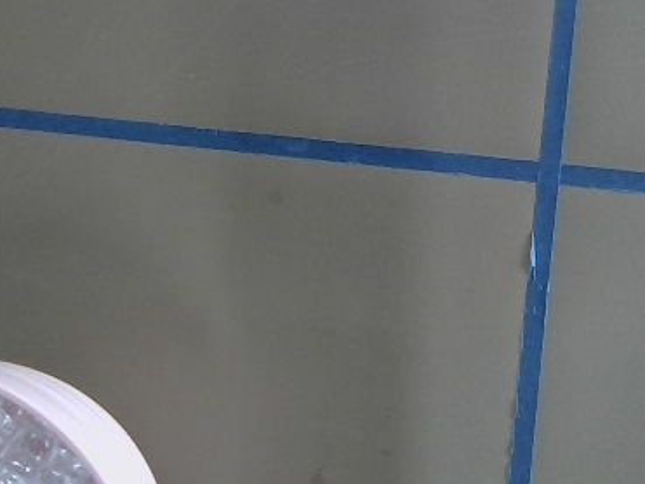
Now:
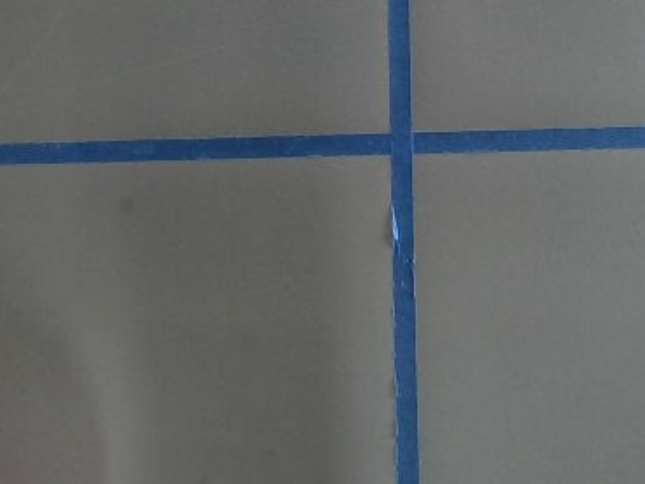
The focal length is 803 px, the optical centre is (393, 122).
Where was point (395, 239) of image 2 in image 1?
[532, 265]
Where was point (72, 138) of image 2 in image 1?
[231, 127]
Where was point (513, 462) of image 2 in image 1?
out of view
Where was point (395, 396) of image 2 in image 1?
[514, 416]
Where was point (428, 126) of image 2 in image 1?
[577, 159]
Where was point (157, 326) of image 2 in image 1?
[292, 317]
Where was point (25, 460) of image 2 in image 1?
[156, 425]
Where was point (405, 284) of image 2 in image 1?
[537, 311]
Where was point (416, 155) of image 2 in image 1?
[562, 186]
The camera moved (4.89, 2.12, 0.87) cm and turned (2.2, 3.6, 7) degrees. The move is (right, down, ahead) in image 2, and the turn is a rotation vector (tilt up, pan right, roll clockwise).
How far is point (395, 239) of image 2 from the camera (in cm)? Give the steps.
Match in image 1: (532, 265)
Lens distortion: small
With the camera's turn undone = (532, 265) rotated by (-2.2, -3.6, -7) degrees = (500, 280)
Shift in x = 500 - 395 = 105 px
Pixels from centre = 500 - 393 = 107 px
Depth = (focal length * move right - pixels from centre * move ahead) / shift = (803 * 4.89 - 107 * 0.87) / 105 = (3926.67 - 93.09) / 105 = 3833.58 / 105 = 36.5 cm
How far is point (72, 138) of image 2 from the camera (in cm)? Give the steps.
Match in image 1: (231, 127)
Lens distortion: small
With the camera's turn undone = (231, 127) rotated by (-2.2, -3.6, -7) degrees = (181, 181)
Shift in x = 181 - 72 = 109 px
Pixels from centre = 181 - 393 = -212 px
Depth = (focal length * move right - pixels from centre * move ahead) / shift = (803 * 4.89 - (-212) * 0.87) / 109 = (3926.67 - (-184.44)) / 109 = 4111.11 / 109 = 37.7 cm
